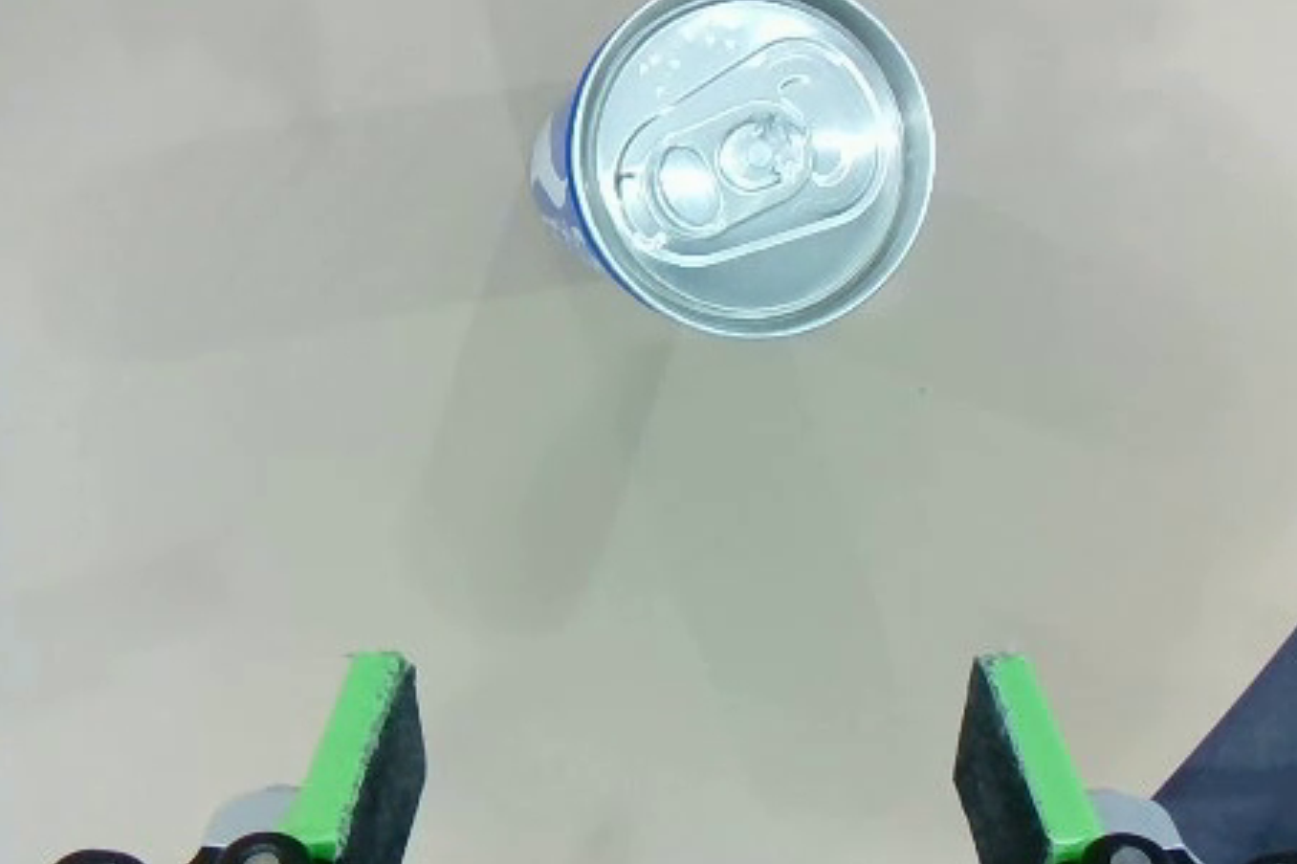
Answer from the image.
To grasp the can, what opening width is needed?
5.2cm

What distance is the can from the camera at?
13.9cm

